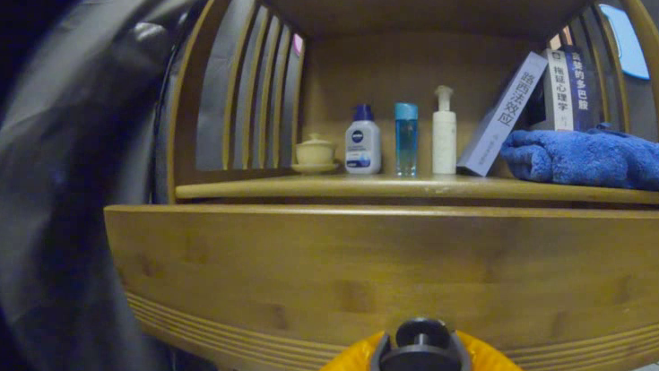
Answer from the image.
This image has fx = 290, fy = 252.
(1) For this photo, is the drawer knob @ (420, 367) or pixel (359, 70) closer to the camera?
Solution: drawer knob @ (420, 367)
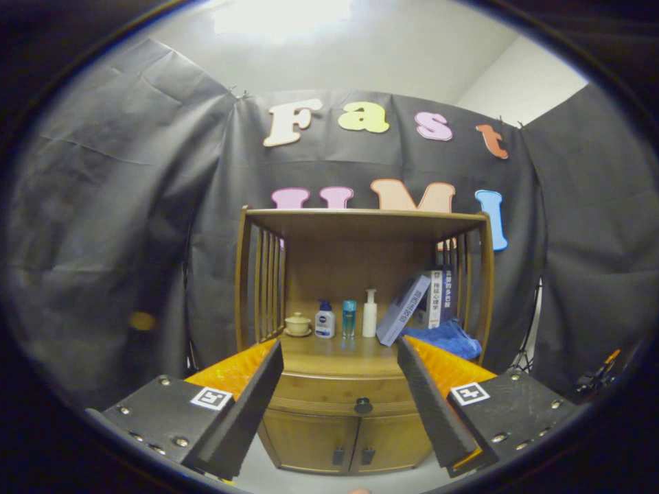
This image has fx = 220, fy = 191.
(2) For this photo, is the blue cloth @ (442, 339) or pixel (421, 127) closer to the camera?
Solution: blue cloth @ (442, 339)
